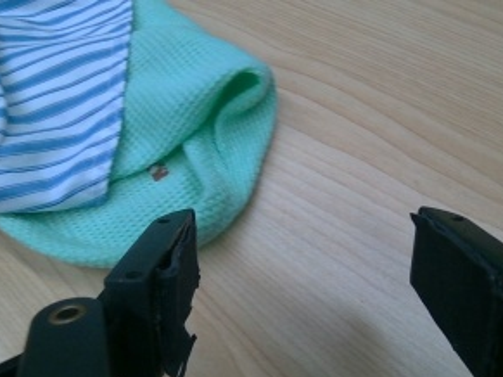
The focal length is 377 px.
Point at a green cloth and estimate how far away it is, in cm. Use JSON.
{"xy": [192, 141], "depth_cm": 14.9}
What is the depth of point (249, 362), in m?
0.119
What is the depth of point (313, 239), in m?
0.140
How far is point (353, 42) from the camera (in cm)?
19.6
